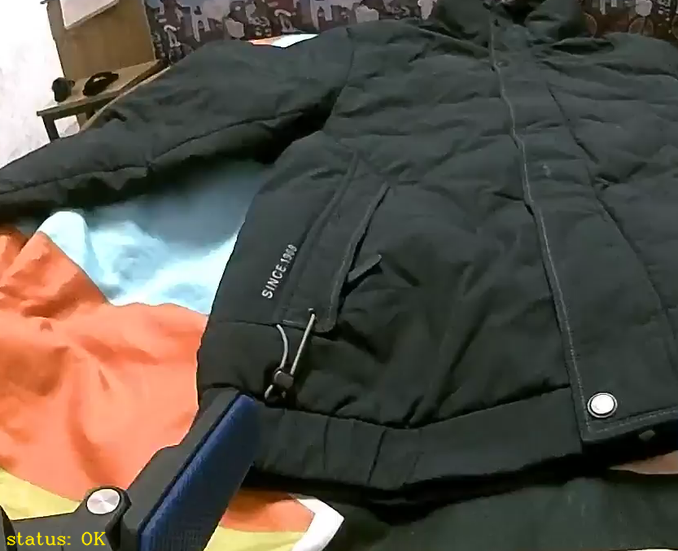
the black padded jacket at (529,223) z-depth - 34.0 centimeters
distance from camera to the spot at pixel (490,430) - 23.6 centimeters
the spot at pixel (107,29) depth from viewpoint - 132.7 centimeters
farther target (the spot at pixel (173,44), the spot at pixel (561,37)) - The spot at pixel (173,44)
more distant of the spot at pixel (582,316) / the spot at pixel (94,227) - The spot at pixel (94,227)
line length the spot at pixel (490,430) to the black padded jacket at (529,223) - 16.9 centimeters
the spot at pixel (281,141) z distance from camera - 48.9 centimeters
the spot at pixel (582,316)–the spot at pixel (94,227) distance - 41.5 centimeters
